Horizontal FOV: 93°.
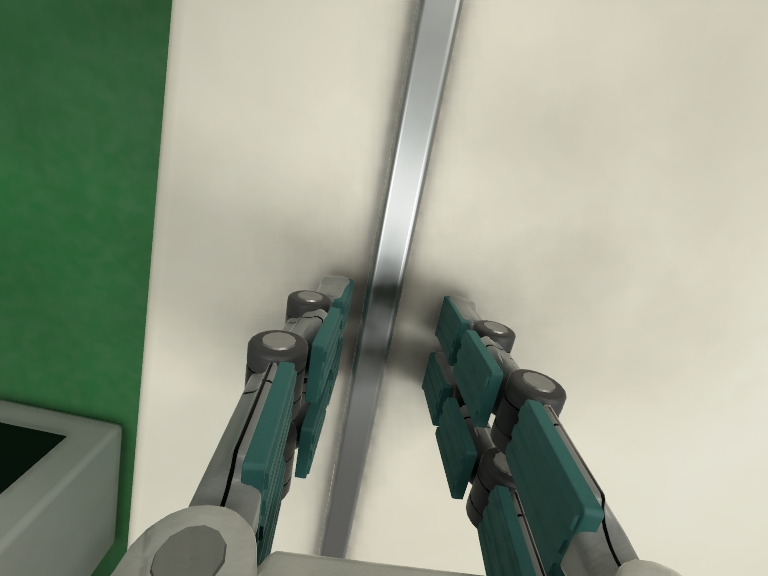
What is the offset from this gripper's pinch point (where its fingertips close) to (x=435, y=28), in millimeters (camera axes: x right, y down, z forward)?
(15, -114, -25)

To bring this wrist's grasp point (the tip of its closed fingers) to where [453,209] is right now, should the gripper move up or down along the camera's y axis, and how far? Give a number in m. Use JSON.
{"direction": "up", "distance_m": 0.060}

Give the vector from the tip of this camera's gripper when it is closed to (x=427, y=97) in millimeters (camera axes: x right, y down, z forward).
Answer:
(13, -94, -19)

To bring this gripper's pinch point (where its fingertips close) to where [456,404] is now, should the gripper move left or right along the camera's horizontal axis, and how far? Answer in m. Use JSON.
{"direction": "right", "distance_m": 0.024}

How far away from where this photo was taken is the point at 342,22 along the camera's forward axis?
0.127 m

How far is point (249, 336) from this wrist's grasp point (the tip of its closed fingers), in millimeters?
66

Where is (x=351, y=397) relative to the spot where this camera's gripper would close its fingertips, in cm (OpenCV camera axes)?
(-1.7, 2.2, 1.9)

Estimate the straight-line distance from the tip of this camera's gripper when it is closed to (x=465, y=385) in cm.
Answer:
3.7

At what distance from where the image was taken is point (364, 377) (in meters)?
0.162

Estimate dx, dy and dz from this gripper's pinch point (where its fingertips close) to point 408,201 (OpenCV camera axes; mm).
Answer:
(7, -61, -8)

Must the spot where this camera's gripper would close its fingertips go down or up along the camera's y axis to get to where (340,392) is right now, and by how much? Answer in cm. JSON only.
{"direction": "down", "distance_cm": 2.2}

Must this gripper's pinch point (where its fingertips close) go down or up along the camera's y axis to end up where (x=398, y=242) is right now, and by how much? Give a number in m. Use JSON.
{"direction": "up", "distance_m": 0.046}

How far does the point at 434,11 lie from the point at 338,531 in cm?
23.2

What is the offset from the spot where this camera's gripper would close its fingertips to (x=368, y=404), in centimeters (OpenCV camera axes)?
(-1.0, 2.5, 2.0)

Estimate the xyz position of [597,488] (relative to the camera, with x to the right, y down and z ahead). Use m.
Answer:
(0.039, 0.037, 0.067)

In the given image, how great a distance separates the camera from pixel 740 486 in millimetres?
197

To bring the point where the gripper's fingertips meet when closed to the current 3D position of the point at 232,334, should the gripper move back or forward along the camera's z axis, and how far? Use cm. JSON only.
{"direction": "forward", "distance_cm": 1.9}

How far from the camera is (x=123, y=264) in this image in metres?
1.025
